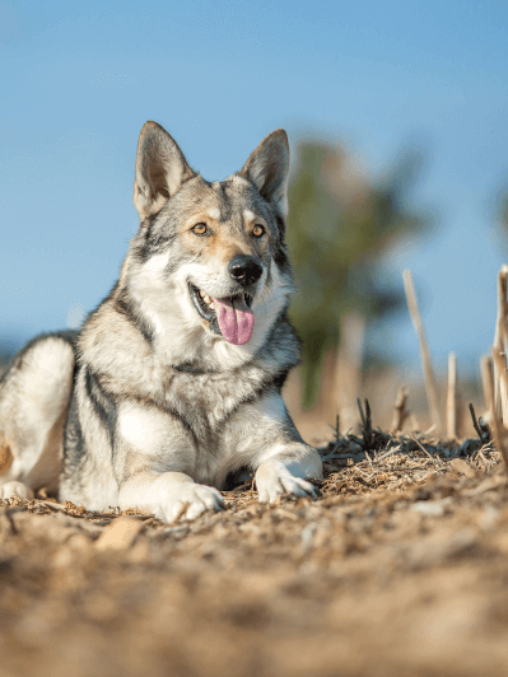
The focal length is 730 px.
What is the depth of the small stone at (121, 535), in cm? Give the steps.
Endpoints: (95, 548), (143, 522)
Actual size ≈ 25.3 cm
Size in pixels = √((143 - 95)² + (548 - 522)²) = 55 px
Distance = focal length × actual size / size in pixels = 730 × 25.3 / 55 = 335.8 cm
